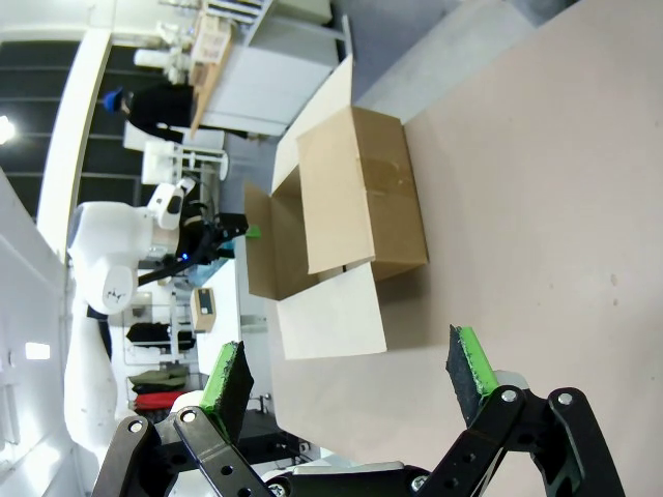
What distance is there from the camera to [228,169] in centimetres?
490.5

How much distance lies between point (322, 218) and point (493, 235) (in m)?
0.250

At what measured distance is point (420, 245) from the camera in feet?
1.749

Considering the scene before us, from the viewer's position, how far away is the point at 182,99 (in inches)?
112.77

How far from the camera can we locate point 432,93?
1683 mm

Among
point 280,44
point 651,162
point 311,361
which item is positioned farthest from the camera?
point 280,44

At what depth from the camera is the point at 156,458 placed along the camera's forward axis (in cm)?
9.5

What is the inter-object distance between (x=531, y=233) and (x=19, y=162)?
6.032m

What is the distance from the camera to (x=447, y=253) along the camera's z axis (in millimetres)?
510

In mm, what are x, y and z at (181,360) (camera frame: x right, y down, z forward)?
(-2101, 1461, 4863)

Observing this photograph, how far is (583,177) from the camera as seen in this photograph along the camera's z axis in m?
0.329

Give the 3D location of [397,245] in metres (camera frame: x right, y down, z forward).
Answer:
(0.089, -0.014, 0.510)

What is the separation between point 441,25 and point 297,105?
156.6 centimetres

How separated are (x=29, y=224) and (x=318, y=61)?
10.137ft

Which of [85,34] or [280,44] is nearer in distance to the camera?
[280,44]

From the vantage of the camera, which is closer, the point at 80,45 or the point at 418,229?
the point at 418,229

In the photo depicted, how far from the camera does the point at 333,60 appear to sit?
8.307 ft

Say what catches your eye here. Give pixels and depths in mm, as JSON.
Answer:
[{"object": "box", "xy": [357, 197], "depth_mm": 515}]
